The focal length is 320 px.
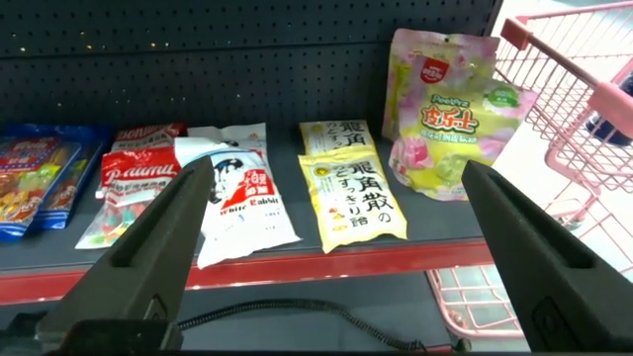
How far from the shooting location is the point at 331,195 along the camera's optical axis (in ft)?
1.493

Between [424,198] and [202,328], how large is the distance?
1.746 feet

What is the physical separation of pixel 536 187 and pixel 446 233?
16.6cm

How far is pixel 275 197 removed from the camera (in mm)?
432

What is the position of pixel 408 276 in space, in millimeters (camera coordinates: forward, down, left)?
(765, 221, -218)

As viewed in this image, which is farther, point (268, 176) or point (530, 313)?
point (268, 176)

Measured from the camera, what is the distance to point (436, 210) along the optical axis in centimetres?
47.4

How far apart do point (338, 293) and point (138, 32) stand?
61.8 cm

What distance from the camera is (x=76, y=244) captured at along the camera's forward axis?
16.09 inches

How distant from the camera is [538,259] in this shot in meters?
0.085

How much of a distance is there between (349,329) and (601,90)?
0.582m

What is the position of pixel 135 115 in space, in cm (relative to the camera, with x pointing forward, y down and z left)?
(53.9, -11.4, 30.4)

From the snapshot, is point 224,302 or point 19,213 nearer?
point 19,213

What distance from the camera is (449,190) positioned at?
0.473 metres

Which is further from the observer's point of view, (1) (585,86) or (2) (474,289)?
(2) (474,289)

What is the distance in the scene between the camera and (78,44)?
17.82 inches

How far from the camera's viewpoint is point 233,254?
38.3cm

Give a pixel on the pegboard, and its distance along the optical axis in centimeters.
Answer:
(247,59), 49.3 centimeters
